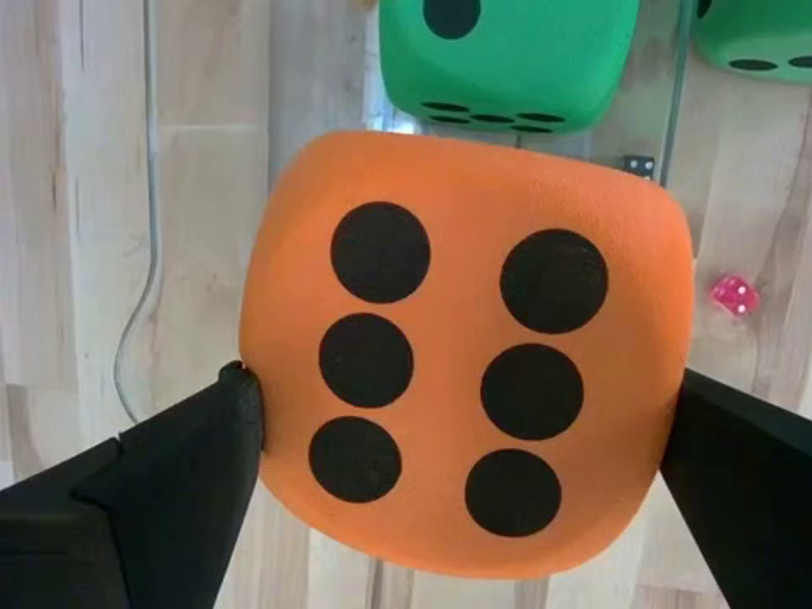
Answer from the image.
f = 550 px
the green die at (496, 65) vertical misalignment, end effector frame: 0.065 meters up
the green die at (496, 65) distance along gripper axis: 0.084 meters
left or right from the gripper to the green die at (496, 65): Right
